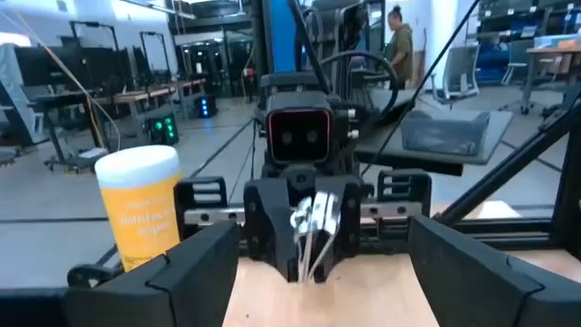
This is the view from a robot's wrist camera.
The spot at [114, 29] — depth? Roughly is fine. 4.7 m
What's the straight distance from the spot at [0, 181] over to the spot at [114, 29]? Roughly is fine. 2.6 m
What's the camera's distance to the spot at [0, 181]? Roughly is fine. 3.8 m
